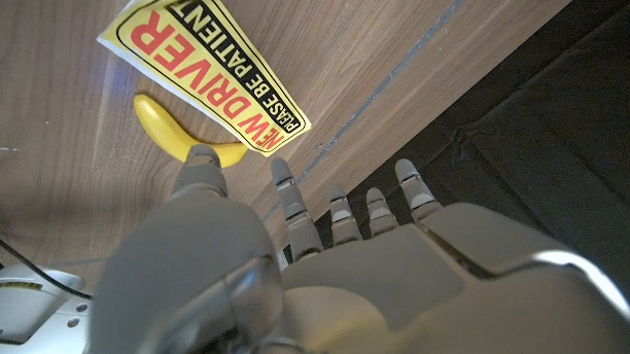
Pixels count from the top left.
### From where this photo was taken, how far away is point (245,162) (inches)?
Roughly 17.1 inches.

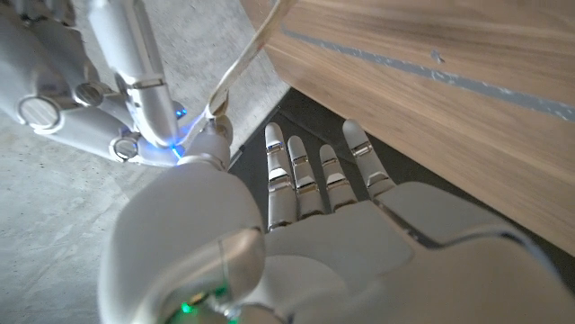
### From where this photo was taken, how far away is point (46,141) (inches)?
Roughly 22.9 inches.

